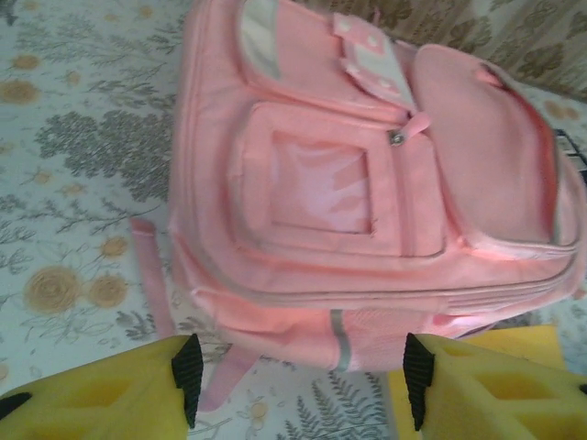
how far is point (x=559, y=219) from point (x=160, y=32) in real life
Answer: about 46.6 centimetres
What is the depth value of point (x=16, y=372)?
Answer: about 26.0 centimetres
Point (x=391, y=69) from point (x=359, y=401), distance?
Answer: about 30.4 centimetres
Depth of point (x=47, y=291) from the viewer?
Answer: about 28.5 centimetres
